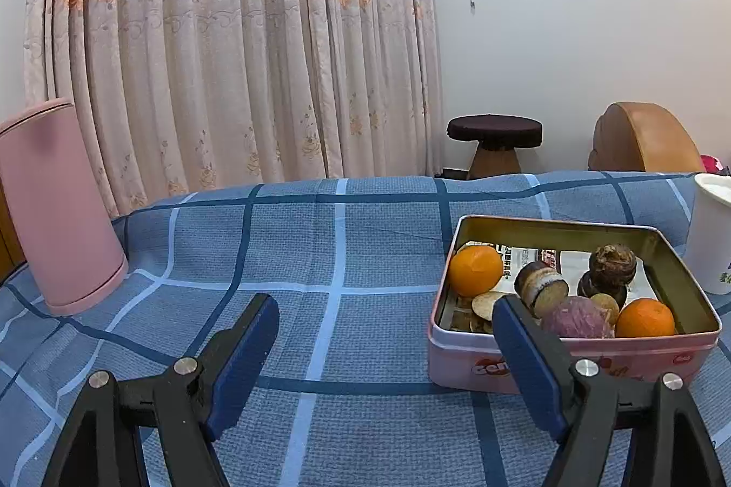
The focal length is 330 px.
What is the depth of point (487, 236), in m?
0.30
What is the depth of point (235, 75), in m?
1.05
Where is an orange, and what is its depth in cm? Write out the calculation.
Location: (477, 265)
Opposite edges: (476, 245), (476, 295)
Span in pixels = 295 − 245 = 50 px
True span ≈ 3.5 cm
Depth = focal length × true span / span in pixels = 330 × 3.5 / 50 = 23.1 cm
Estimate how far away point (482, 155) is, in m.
2.06
